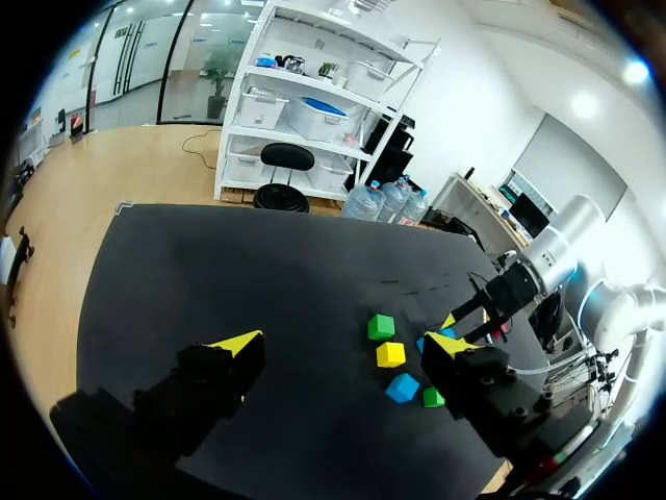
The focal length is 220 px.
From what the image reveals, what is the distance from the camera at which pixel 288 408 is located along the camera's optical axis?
0.660 feet

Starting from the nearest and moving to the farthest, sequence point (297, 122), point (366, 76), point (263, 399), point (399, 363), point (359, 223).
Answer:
point (263, 399) < point (399, 363) < point (359, 223) < point (366, 76) < point (297, 122)

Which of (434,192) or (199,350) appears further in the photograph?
(434,192)

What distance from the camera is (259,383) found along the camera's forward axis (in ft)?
0.681

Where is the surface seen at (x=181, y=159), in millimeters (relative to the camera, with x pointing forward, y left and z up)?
(1513, 1526, 895)

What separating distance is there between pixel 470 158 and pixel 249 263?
9.852 feet

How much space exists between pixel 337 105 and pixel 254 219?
1.633 m

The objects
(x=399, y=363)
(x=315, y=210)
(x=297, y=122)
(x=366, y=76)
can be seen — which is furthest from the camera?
(x=315, y=210)

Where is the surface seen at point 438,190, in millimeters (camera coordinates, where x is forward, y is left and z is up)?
(2656, -1281, 864)

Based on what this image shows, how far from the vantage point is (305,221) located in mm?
443

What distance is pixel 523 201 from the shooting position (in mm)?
2036

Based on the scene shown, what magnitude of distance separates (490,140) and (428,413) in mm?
3157

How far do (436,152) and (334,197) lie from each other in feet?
4.656

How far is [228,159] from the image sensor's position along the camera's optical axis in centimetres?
124.6

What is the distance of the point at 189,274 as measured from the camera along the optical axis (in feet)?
0.836

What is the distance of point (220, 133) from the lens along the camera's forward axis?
6.945ft

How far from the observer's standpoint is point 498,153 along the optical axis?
7.544 feet

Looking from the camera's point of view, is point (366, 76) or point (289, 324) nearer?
point (289, 324)

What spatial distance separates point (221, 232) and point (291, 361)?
0.236 meters

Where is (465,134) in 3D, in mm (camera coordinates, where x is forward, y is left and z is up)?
(2046, -1474, 1438)

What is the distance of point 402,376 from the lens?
0.856ft

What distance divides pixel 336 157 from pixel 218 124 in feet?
6.595

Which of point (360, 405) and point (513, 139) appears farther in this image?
point (513, 139)
